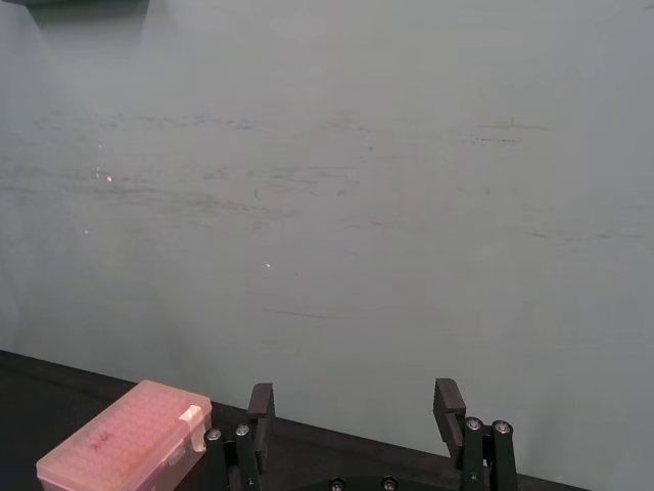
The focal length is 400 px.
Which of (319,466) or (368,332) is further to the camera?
(368,332)

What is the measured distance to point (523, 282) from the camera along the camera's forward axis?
587mm

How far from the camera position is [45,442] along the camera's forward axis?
15.76 inches

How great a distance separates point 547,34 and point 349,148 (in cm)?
28.4

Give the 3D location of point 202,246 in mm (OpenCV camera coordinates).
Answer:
(-234, -11, 736)

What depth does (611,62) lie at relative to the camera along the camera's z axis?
1.555ft

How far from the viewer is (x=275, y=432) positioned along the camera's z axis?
41.7cm

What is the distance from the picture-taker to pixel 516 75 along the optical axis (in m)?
0.51

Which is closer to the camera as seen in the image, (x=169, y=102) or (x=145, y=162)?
(x=169, y=102)

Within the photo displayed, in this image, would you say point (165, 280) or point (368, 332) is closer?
point (368, 332)

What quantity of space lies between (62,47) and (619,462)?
3.775 feet

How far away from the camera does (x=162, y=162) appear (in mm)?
703

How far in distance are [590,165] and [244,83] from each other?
0.50 metres

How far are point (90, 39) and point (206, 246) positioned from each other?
39.4cm

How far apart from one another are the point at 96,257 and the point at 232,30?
532 millimetres

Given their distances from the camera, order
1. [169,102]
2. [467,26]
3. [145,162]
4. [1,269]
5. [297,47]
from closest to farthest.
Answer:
[467,26]
[297,47]
[169,102]
[145,162]
[1,269]

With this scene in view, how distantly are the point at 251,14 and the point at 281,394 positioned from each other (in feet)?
2.18

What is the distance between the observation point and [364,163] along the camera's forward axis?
60.1 cm

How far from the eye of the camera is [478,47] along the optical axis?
509mm

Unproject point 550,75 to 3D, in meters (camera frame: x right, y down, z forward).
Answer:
(0.273, -0.220, 0.496)

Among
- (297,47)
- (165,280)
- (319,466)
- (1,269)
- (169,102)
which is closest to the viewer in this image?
(319,466)

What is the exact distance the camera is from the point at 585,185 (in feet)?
1.72

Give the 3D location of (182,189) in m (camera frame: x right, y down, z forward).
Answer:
(-0.263, -0.110, 0.710)
